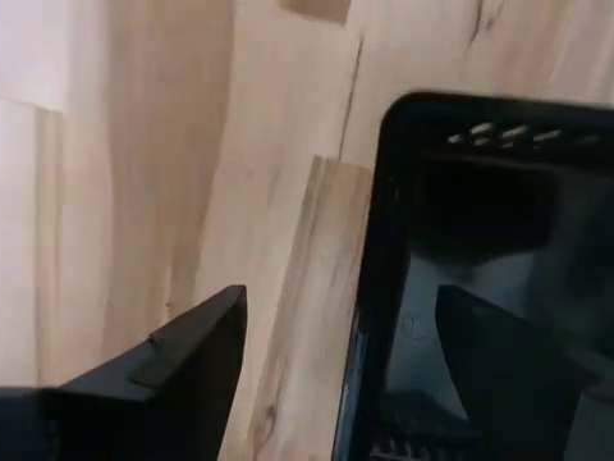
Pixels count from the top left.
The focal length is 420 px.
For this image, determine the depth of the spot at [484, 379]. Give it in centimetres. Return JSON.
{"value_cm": 8.2}
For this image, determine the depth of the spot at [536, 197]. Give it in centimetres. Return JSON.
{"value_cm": 13.0}
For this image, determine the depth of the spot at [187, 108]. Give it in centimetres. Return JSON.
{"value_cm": 13.7}
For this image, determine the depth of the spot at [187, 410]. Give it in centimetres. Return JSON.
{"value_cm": 6.5}
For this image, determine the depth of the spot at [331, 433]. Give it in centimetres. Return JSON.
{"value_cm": 17.2}
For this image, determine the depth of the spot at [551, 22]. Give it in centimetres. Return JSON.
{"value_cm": 11.6}
